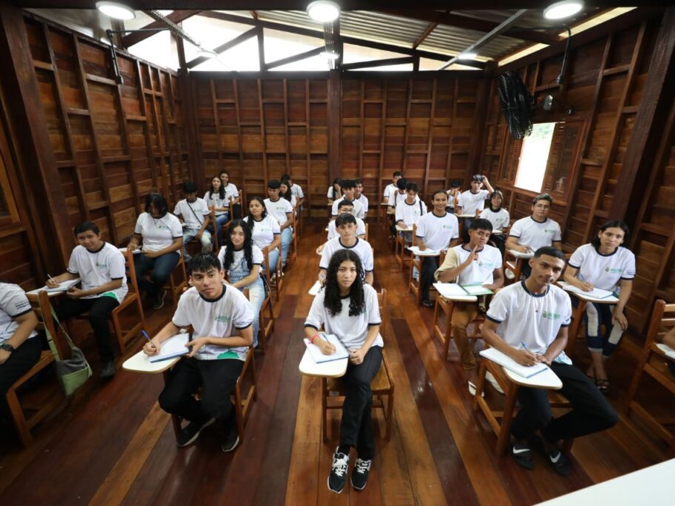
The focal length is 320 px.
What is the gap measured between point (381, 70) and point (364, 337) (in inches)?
278

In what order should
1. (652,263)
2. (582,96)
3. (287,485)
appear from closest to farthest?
1. (287,485)
2. (652,263)
3. (582,96)

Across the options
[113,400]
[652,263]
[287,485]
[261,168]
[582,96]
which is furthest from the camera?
[261,168]

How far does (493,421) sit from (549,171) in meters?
4.42

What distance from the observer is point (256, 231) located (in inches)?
165

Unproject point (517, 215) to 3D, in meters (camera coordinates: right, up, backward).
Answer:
(3.35, 0.70, -6.04)

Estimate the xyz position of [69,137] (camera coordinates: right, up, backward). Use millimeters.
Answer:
(-3262, 1402, -3840)

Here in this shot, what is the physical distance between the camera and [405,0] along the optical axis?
2.98 meters

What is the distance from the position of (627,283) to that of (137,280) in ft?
16.7

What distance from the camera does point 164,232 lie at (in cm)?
416

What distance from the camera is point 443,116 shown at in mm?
7592

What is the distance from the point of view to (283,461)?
2.18 metres

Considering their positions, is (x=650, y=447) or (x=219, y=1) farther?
(x=219, y=1)

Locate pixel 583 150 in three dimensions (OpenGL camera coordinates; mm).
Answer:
(3342, 1400, -4439)

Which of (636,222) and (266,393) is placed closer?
(266,393)

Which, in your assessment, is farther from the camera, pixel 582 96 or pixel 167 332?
pixel 582 96

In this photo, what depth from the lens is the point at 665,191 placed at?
3.48 meters

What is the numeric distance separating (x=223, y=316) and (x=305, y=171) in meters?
6.29

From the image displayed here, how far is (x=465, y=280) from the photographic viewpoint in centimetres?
324

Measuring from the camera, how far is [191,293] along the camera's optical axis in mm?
2285

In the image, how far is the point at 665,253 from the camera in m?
3.37

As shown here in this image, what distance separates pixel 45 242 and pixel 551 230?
5.92 m

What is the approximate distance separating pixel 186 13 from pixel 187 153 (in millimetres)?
2780
